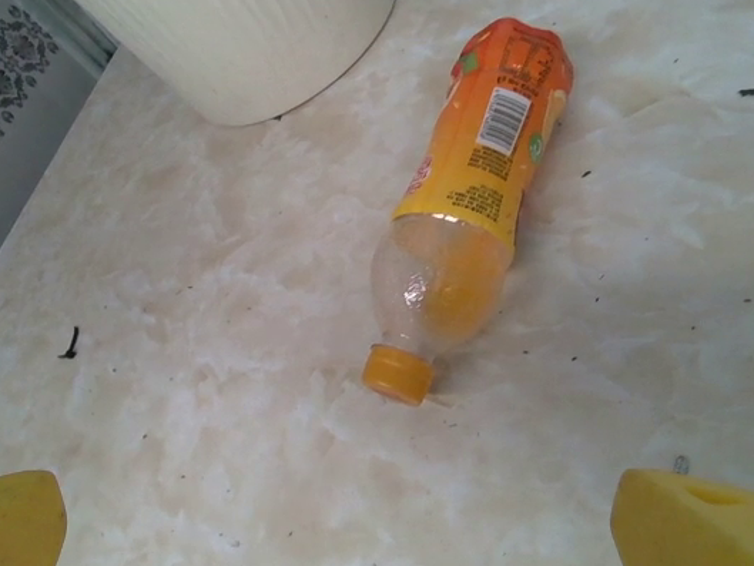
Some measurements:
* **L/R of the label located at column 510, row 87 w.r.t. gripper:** Right
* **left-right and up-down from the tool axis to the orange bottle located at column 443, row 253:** Right by 4.9 centimeters, down by 2.4 centimeters
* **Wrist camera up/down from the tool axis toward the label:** Up
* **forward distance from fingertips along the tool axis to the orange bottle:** 16.5 centimeters
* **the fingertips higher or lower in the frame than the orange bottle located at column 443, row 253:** Lower
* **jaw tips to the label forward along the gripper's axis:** 22.0 centimeters
